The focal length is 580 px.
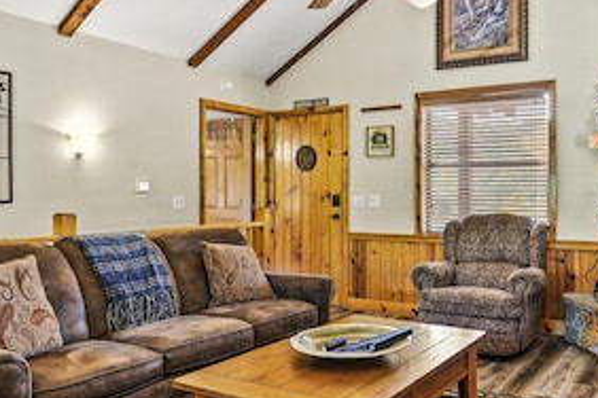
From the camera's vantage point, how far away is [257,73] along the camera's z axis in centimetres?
641

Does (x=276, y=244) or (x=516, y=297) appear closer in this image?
(x=516, y=297)

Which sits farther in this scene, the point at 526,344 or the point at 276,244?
the point at 276,244

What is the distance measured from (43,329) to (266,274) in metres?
1.58

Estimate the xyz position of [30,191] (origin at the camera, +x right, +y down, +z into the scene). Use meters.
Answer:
(-1.90, -0.06, 4.59)

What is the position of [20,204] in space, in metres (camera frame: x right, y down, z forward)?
(-1.95, 0.04, 4.53)

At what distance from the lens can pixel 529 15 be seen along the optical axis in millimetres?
4798

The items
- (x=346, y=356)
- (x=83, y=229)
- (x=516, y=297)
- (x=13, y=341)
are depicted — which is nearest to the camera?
(x=346, y=356)

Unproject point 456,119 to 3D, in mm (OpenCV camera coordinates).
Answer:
(1519, -753, 5267)

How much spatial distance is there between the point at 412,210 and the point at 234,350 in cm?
282

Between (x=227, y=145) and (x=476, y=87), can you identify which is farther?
(x=227, y=145)

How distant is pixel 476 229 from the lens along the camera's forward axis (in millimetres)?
4764

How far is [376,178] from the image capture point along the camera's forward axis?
5.80m

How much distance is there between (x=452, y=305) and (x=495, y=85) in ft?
6.84

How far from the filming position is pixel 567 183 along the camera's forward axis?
180 inches

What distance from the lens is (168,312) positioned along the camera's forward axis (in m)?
3.56

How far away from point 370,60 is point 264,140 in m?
1.60

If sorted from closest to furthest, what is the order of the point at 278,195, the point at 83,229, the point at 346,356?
the point at 346,356 < the point at 83,229 < the point at 278,195

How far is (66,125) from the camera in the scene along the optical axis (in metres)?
4.81

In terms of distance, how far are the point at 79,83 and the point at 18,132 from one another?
64 centimetres

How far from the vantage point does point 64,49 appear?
4781 mm

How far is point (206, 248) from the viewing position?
3.98 meters

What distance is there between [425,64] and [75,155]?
10.4 ft
